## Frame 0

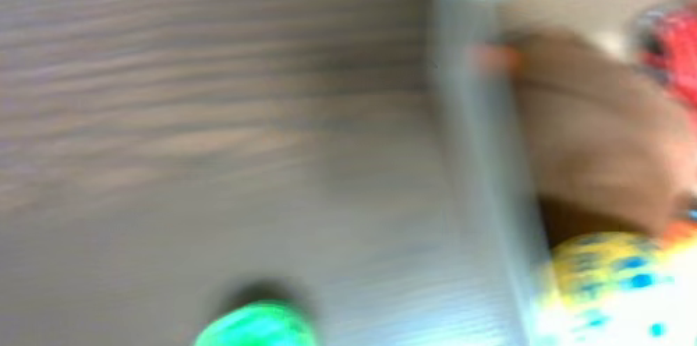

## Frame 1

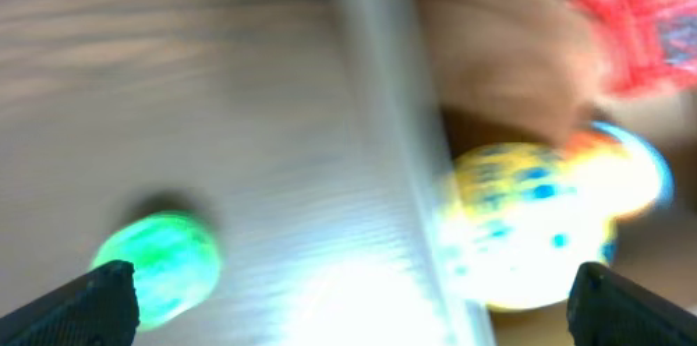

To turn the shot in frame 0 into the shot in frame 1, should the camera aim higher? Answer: no
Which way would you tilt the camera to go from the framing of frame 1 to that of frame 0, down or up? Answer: up
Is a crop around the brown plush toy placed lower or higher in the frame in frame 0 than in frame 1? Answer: lower
